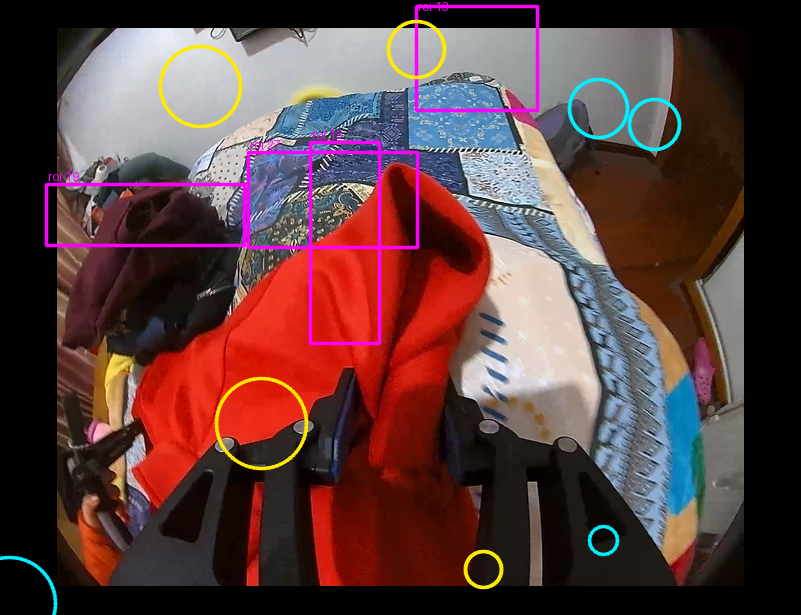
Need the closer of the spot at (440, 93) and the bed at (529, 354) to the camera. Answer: bed at (529, 354)
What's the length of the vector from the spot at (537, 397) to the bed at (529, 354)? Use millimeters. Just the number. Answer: 23
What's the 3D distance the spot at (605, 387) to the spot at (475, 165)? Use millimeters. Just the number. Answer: 357
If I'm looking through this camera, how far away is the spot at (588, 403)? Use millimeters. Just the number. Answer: 110
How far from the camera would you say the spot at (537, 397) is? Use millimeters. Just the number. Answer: 117
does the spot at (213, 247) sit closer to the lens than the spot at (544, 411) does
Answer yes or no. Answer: No.
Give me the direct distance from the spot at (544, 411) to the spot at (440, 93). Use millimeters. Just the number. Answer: 538
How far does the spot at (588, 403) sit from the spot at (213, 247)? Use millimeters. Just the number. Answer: 443
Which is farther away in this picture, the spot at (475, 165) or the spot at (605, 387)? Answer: spot at (475, 165)
